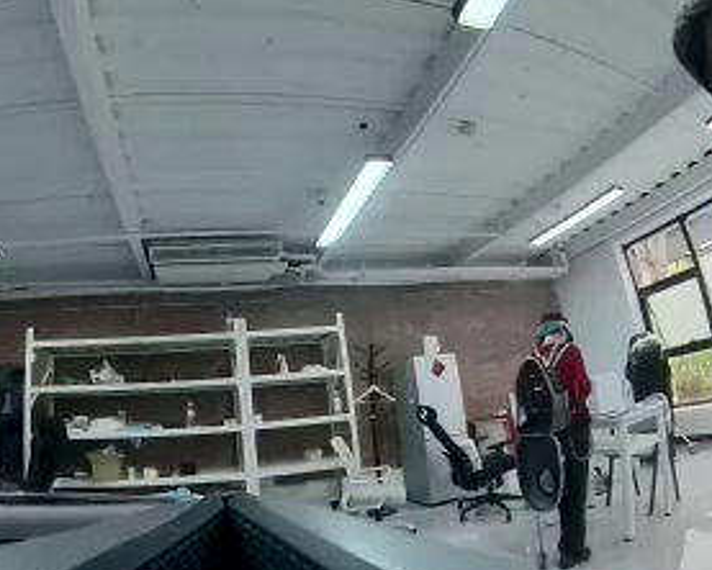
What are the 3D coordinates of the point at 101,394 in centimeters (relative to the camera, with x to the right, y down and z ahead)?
(-247.9, 110.3, 319.9)

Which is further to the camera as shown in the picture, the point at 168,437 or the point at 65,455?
the point at 168,437

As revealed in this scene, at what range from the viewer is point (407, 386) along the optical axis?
13.557 ft

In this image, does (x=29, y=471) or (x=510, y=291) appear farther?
(x=510, y=291)

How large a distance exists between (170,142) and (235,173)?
604mm

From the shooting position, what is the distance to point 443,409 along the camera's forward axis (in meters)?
3.944

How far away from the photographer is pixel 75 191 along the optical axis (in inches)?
97.00

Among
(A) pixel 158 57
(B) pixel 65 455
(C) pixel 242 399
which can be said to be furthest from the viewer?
(C) pixel 242 399

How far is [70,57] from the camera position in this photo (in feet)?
4.367

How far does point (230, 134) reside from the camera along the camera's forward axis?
2433 millimetres

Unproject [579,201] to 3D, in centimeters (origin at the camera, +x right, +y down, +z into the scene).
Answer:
(264.3, -96.6, 451.9)

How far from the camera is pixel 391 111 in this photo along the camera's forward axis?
2585mm

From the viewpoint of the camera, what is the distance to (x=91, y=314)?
3.511 meters

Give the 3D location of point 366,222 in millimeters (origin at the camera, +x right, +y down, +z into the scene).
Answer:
(118, -660, 4153)

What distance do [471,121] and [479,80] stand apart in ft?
1.403

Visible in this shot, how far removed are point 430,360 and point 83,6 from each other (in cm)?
399.2

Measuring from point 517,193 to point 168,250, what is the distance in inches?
140.35

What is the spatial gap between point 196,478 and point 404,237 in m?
3.399

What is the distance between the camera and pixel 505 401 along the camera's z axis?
16.395 ft

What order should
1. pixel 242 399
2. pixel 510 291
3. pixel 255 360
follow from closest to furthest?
pixel 242 399 < pixel 255 360 < pixel 510 291

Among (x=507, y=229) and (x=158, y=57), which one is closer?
(x=158, y=57)

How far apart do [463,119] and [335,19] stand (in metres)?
1.336

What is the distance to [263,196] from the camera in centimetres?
324.0
